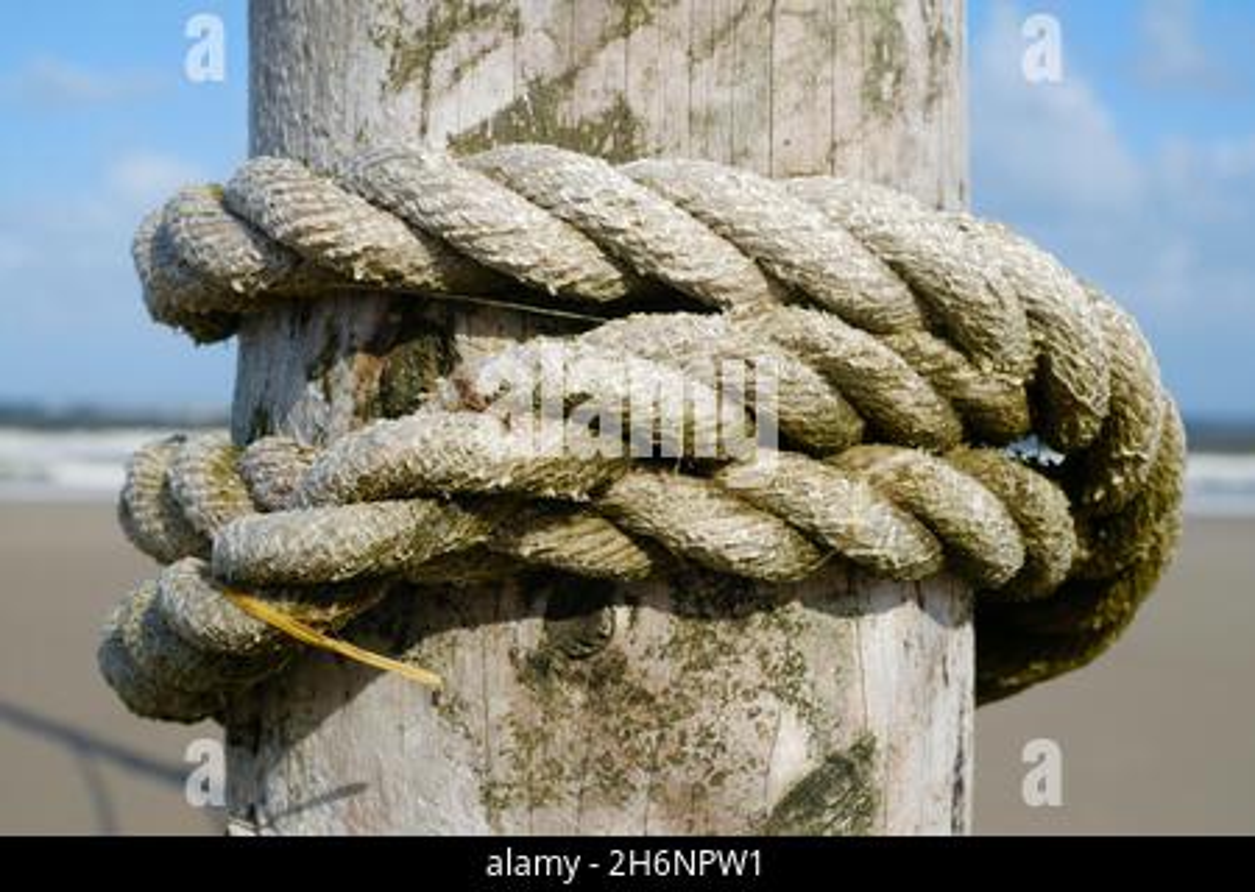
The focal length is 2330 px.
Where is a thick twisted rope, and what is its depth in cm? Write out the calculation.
Location: (771, 296)
Endpoints: (151, 447), (1172, 405)
Size in the image = sqrt((1172 - 151)^2 + (447 - 405)^2) = 1022 px
Actual size ≈ 33.0 cm
Distance from the camera = focal length * actual size / size in the image = 2330 * 33.0 / 1022 = 75.2 cm
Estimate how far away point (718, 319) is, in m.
0.739
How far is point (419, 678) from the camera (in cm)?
74.4
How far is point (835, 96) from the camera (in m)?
0.765
